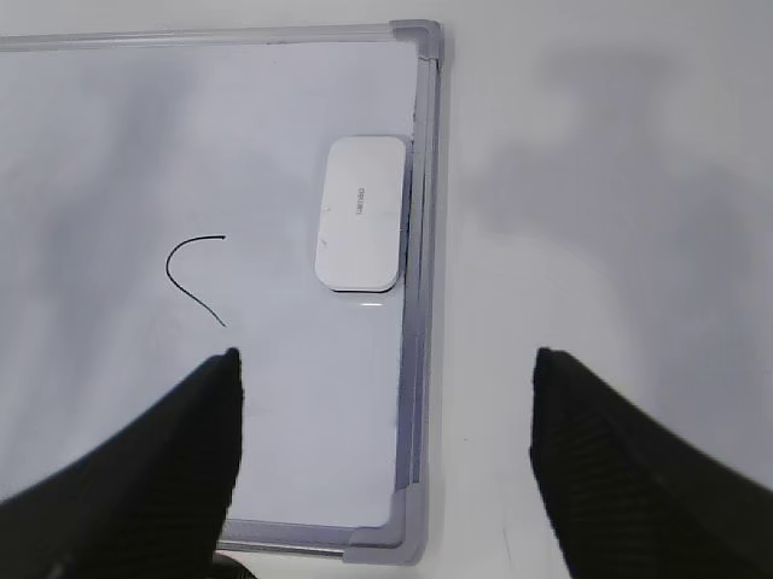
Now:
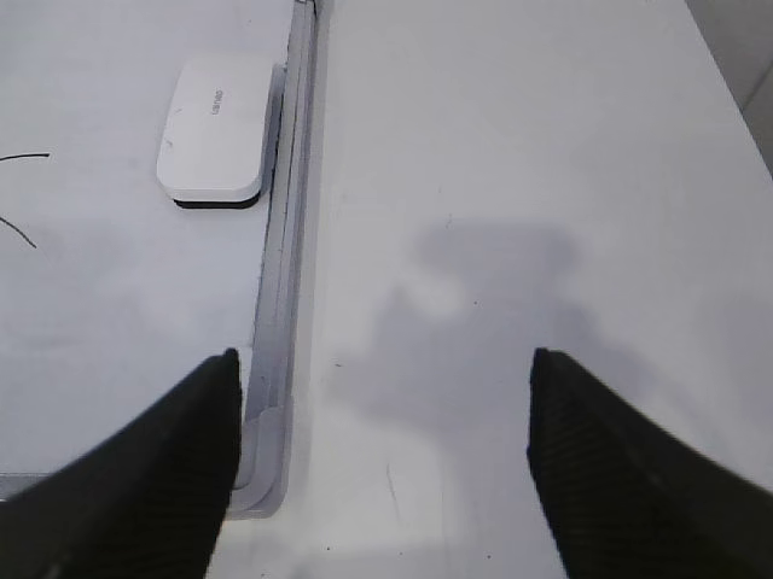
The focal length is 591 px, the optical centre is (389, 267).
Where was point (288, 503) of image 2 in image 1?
[429, 557]
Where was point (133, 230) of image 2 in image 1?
[296, 312]
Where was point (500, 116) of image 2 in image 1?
[618, 183]
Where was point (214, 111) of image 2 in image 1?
[358, 211]
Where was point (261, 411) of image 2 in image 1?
[407, 485]
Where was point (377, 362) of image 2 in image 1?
[498, 440]
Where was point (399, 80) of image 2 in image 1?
[519, 142]
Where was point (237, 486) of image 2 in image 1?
[392, 547]
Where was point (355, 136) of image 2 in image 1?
[477, 209]
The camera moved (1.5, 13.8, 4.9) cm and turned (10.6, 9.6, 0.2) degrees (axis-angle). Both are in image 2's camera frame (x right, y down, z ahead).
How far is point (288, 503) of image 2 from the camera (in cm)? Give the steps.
In image 1: (429, 557)
Lens distortion: small
Corrected for the turn = (429, 557) rotated by (-10.6, -9.6, -0.2) degrees = (330, 709)
Disparity in y = 709 - 503 = 206 px
Pixels from centre = 709 - 267 = 442 px
Depth = (focal length * move down - pixels from centre * move ahead) / disparity = (591 * 13.8 - 442 * 4.9) / 206 = (8155.8 - 2165.8) / 206 = 5990 / 206 = 29.1 cm
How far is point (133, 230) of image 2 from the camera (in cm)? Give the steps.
In image 1: (296, 312)
Lens distortion: small
Corrected for the turn = (296, 312) rotated by (-10.6, -9.6, -0.2) degrees = (186, 430)
Disparity in y = 430 - 230 = 200 px
Pixels from centre = 430 - 267 = 163 px
Depth = (focal length * move down - pixels from centre * move ahead) / disparity = (591 * 13.8 - 163 * 4.9) / 200 = (8155.8 - 798.7) / 200 = 7357.1 / 200 = 36.8 cm
